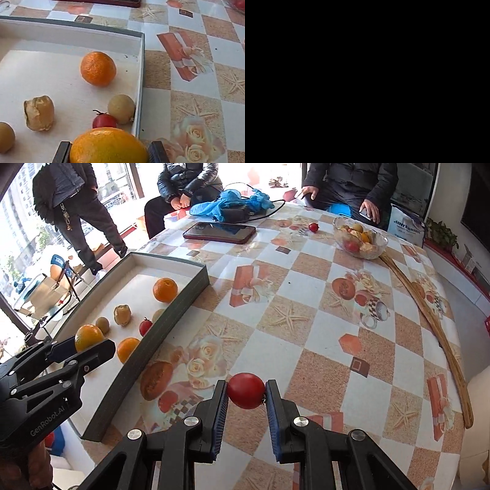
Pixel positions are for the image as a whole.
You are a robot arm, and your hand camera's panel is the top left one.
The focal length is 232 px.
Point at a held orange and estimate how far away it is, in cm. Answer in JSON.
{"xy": [108, 159], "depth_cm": 9.6}
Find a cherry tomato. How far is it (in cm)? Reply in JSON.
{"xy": [103, 121], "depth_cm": 19.9}
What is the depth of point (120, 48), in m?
0.282
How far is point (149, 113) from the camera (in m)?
0.235
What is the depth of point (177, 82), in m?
0.263
